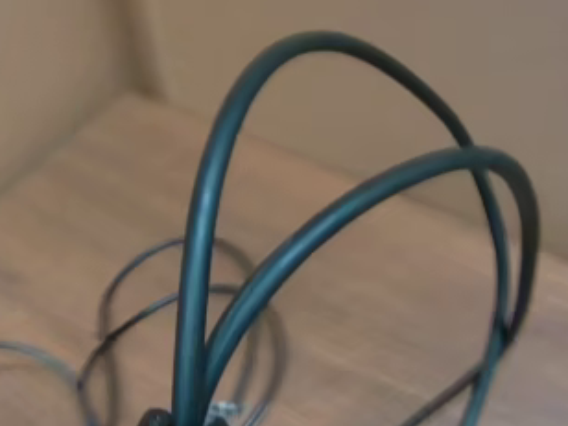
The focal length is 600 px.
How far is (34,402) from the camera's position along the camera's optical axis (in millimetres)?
428

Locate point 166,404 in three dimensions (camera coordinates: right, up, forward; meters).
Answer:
(-0.086, -0.140, 0.427)

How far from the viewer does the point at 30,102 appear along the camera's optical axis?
58.9 cm

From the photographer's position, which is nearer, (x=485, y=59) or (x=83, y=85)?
(x=485, y=59)

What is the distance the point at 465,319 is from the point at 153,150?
34.3 centimetres

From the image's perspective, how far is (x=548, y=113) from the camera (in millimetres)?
437

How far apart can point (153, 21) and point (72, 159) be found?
16.6cm

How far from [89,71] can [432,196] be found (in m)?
0.382

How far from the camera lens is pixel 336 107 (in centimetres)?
53.9

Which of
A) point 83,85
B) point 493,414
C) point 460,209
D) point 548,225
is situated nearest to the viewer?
point 493,414

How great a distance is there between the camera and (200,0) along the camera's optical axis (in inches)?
21.48

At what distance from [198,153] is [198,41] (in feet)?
0.363

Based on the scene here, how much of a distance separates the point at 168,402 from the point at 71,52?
386 mm

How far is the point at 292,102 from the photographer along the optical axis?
56.5cm

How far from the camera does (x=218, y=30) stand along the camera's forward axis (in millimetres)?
558

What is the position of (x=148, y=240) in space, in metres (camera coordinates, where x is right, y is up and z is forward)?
(-0.125, -0.025, 0.537)

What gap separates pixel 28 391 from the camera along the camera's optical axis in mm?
434

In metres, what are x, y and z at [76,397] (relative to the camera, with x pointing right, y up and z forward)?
(-0.156, -0.139, 0.430)

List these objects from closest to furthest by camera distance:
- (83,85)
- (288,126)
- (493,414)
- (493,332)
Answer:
(493,414)
(493,332)
(288,126)
(83,85)

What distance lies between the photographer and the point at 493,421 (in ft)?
1.374

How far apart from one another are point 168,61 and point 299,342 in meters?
0.335

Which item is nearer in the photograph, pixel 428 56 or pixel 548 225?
pixel 428 56

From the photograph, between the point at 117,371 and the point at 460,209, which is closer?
the point at 117,371
